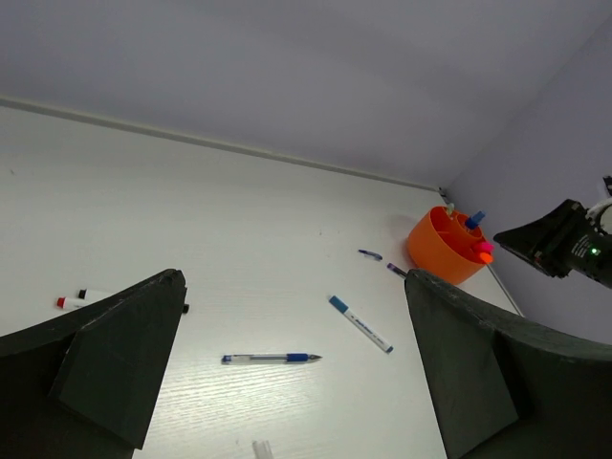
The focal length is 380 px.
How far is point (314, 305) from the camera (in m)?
0.565
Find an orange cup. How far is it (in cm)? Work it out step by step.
Location: (438, 244)
Edges: (421, 220), (474, 272)
Size in pixels = sqrt((474 - 421)^2 + (272 - 220)^2) = 74 px
Real size: about 13.8 cm
Distance from the camera = focal length * real size / size in pixels = 380 * 13.8 / 74 = 70.9 cm
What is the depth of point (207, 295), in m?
0.496
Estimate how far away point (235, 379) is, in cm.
43.9
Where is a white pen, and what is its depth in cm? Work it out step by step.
Location: (335, 300)
Edges: (331, 297), (390, 351)
Size in pixels = sqrt((390 - 331)^2 + (351 - 297)^2) = 80 px
Real size: about 12.2 cm
Distance from the camera = focal length * real size / size in pixels = 380 * 12.2 / 80 = 58.0 cm
